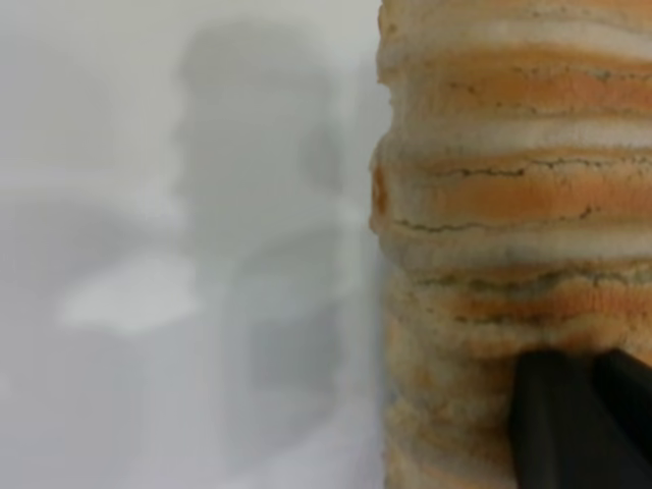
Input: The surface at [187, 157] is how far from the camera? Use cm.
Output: roughly 22.0 centimetres
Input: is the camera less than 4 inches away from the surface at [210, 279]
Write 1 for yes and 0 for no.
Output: 0
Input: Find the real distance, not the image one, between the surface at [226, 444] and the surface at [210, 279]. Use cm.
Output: roughly 6.0 centimetres
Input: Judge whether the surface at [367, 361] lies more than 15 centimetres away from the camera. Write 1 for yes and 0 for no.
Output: 1
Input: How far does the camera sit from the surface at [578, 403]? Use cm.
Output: roughly 10.4 centimetres
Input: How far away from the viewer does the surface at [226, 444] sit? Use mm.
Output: roughly 226 millimetres
